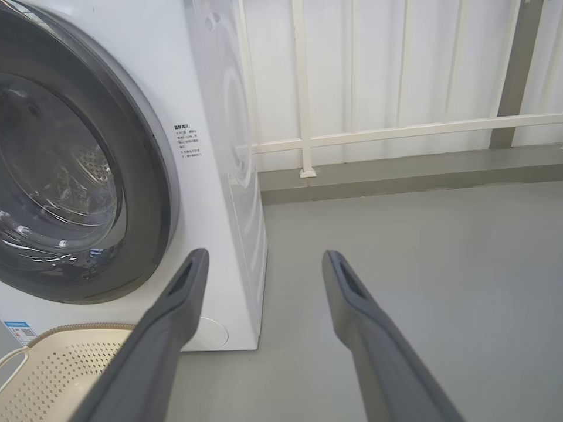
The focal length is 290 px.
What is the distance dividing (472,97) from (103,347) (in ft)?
4.884

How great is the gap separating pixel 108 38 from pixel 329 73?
0.947 metres

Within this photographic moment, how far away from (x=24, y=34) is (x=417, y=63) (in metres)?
1.216

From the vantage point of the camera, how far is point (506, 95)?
3.796 ft

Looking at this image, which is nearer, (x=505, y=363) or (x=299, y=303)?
(x=505, y=363)

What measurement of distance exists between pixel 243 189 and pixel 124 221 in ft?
0.777

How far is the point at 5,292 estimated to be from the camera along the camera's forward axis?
53.2 cm

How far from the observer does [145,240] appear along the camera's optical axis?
0.420 m

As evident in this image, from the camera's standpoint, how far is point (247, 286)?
0.552m

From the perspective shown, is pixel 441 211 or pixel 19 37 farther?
pixel 441 211

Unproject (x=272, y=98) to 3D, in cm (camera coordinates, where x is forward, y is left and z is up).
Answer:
(115.5, 3.5, 45.1)

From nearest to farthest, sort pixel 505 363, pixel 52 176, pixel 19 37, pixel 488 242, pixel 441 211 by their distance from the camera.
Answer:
pixel 19 37, pixel 52 176, pixel 505 363, pixel 488 242, pixel 441 211

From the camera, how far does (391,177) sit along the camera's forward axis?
1.189 metres

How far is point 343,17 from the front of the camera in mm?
1043

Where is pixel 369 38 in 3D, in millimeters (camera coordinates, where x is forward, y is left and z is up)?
(1081, -325, 636)

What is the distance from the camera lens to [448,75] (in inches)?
45.21

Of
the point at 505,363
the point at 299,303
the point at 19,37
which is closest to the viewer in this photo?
the point at 19,37

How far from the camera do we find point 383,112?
1.209m

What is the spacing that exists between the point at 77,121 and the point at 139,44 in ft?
0.543

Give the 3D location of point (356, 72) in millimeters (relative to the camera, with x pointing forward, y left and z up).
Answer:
(1120, -287, 530)

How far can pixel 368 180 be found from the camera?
119.3 centimetres

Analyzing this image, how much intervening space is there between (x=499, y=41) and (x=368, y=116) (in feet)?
1.718

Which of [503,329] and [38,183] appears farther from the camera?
[503,329]
